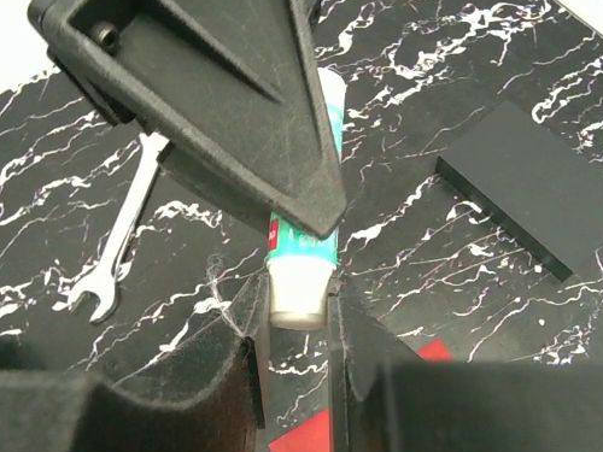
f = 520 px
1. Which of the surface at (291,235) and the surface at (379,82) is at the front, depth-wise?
the surface at (291,235)
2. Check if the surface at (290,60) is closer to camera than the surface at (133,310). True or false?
true
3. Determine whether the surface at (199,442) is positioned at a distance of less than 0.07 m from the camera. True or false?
true
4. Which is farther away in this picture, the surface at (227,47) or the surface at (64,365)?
the surface at (64,365)
